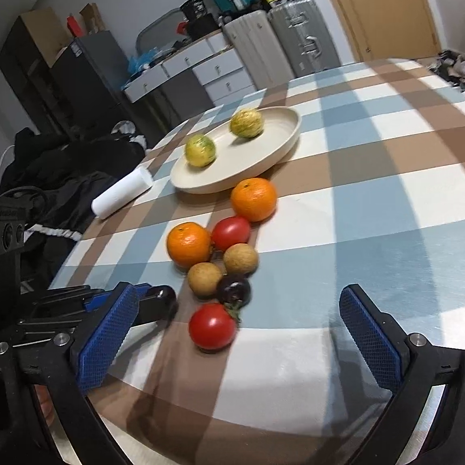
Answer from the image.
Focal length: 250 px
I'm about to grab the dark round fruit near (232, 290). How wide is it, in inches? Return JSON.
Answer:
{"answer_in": 0.9}
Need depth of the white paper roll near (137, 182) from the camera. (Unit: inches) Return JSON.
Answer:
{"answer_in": 16.0}
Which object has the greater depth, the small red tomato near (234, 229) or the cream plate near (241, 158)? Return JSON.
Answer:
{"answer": "cream plate"}
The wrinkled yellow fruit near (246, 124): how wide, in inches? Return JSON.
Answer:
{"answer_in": 2.0}
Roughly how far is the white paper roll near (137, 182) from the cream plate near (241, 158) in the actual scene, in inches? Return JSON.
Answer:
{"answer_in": 7.7}
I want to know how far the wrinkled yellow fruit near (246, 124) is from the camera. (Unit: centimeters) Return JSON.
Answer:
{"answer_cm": 33.9}
